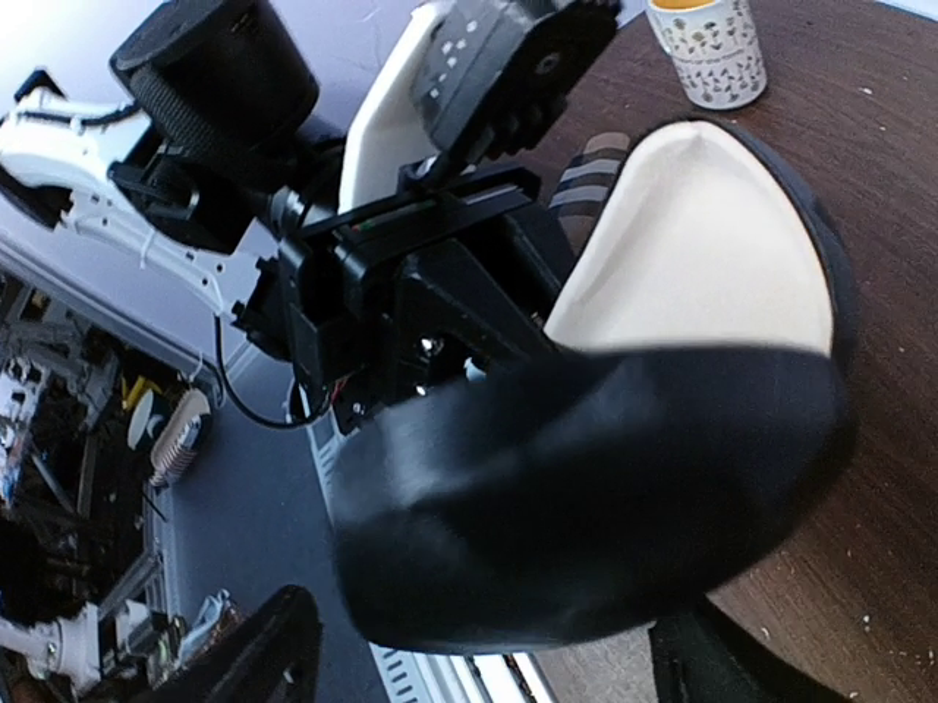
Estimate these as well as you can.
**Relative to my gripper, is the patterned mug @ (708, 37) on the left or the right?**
Right

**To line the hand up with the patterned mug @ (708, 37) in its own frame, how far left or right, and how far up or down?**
Right: 7.7 inches, up: 7.7 inches

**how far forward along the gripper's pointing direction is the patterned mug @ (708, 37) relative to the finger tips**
~13.8 inches

